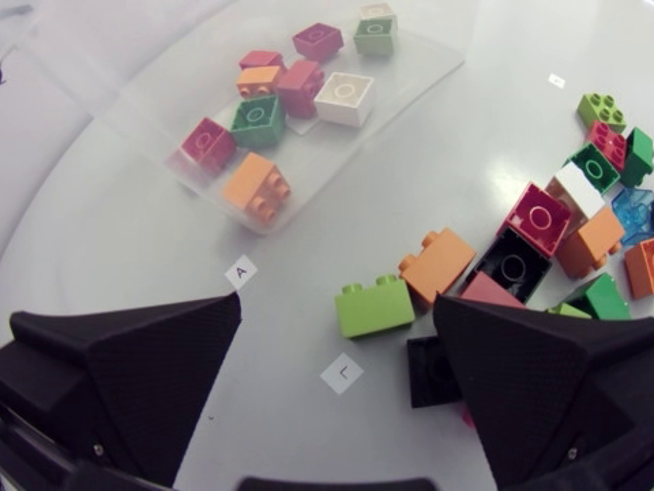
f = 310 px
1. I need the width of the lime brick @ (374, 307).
20 millimeters
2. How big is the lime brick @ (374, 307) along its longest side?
32 millimeters
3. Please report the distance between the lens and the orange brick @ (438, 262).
129 millimeters
